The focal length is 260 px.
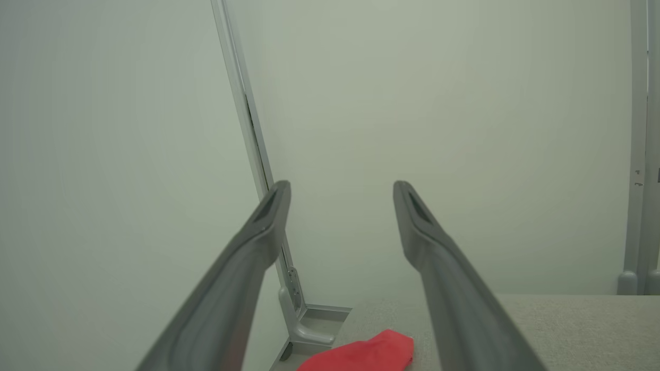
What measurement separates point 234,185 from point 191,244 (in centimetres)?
19.2

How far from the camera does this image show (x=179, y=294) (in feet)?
1.68

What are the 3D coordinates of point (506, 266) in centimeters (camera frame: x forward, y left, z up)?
(72.1, -49.2, -22.5)

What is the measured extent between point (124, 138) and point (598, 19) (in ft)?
3.21

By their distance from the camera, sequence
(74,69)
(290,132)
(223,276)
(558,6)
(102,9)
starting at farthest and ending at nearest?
(290,132) → (558,6) → (102,9) → (74,69) → (223,276)

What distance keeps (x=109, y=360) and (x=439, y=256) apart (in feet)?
1.81

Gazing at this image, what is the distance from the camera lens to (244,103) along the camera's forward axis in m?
0.74

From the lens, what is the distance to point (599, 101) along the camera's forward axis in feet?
1.79

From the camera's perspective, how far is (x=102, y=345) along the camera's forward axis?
1.263ft

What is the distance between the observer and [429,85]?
0.66m

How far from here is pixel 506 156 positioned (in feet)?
2.12

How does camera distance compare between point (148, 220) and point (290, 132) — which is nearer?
point (148, 220)

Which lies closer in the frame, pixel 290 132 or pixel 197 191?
pixel 197 191

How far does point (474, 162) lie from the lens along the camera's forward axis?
67.4 cm

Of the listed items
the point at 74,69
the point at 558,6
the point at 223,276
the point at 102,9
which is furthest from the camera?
the point at 558,6

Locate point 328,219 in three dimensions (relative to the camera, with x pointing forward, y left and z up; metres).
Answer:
(0.870, 0.005, -0.112)

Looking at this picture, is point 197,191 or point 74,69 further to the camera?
point 197,191

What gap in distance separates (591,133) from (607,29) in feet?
0.73

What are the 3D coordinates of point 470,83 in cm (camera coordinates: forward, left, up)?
(62.5, -34.7, 25.3)

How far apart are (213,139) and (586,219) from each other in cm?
94.5

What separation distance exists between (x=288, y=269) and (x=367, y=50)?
2.537ft

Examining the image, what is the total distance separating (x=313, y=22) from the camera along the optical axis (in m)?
0.70

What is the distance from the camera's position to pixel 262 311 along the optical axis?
740 mm
